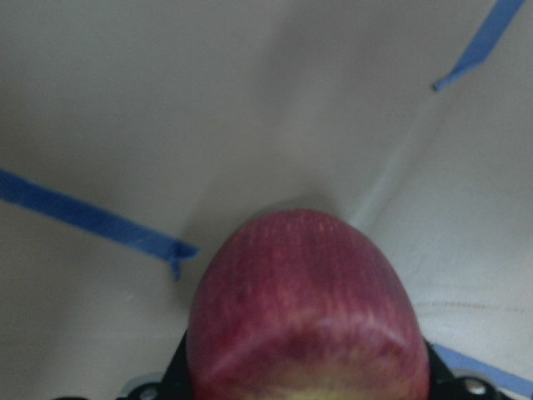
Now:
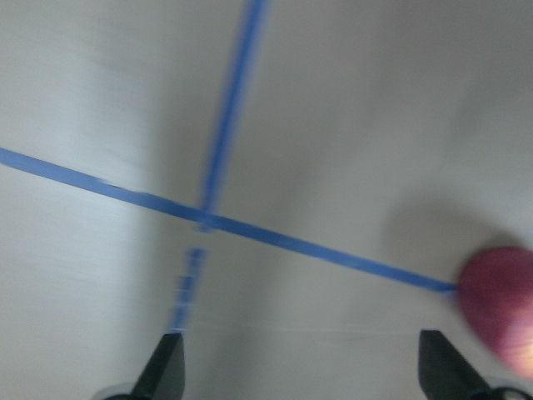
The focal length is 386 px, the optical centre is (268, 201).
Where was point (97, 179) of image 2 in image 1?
out of view
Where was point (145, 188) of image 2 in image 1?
out of view
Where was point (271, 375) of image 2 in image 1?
out of view
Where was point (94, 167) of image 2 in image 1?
out of view
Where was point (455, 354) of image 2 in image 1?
on the gripper
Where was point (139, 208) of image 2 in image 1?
out of view
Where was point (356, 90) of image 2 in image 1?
out of view
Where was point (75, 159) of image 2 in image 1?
out of view
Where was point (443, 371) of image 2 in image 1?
on the gripper
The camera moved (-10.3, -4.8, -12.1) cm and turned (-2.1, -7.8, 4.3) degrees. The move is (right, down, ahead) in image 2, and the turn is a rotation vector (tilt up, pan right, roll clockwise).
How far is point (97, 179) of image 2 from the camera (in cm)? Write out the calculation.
In image 1: out of view, so can't triangulate
Estimated depth ≈ 23.1 cm
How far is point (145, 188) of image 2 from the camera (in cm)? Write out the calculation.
In image 1: out of view, so can't triangulate
Estimated depth ≈ 23.3 cm
